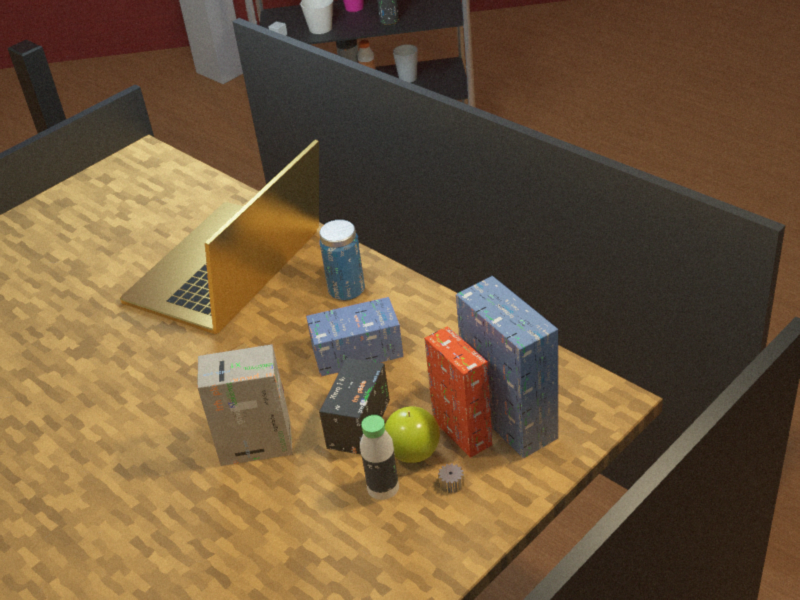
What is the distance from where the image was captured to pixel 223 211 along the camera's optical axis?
2085mm

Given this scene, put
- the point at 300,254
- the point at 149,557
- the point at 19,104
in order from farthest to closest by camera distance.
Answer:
the point at 19,104, the point at 300,254, the point at 149,557

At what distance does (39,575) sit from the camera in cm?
147.8

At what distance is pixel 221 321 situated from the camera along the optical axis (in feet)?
5.97

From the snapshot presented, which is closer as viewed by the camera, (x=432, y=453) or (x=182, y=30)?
(x=432, y=453)

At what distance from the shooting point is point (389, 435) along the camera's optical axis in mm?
1536

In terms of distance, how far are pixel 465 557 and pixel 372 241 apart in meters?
1.17

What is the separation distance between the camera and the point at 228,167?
3.44 m

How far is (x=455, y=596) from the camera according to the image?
1390mm

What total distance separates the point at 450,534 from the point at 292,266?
26.22 inches

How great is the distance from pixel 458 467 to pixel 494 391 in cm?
11.8

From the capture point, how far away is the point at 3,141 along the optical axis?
12.149 ft

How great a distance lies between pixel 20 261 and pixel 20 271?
0.03m

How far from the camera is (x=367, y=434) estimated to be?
1452mm

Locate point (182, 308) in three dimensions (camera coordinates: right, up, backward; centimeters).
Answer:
(-37.2, -1.5, -187.1)

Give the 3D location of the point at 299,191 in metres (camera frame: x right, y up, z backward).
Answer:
(-0.174, 0.188, -1.893)

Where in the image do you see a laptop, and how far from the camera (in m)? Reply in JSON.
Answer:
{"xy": [234, 251], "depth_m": 1.766}

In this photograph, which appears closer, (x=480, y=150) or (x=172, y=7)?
(x=480, y=150)
